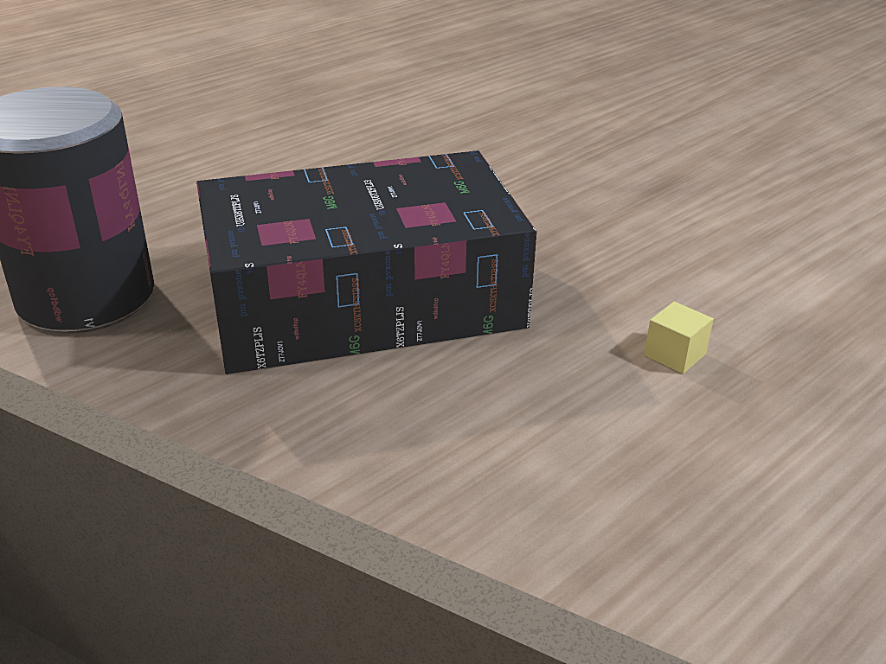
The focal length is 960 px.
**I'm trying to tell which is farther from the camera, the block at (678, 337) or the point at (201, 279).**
point at (201, 279)

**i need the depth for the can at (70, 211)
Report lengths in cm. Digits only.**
46.8

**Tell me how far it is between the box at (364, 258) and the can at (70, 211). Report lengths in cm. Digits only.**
14.5

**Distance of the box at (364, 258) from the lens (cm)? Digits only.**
46.6

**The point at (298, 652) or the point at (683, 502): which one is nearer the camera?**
point at (298, 652)

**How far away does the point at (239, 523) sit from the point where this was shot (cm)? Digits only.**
24.4

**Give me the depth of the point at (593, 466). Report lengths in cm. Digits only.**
43.2

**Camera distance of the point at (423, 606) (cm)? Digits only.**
22.3

